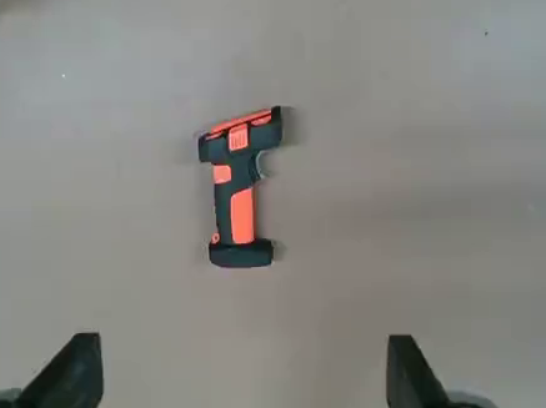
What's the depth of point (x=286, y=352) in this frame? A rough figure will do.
about 26 inches
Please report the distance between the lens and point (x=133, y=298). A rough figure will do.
about 25 inches
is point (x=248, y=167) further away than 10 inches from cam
yes
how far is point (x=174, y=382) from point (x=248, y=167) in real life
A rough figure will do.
about 13 inches
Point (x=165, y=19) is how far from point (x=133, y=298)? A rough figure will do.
about 14 inches
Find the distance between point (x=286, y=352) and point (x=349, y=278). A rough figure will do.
about 5 inches
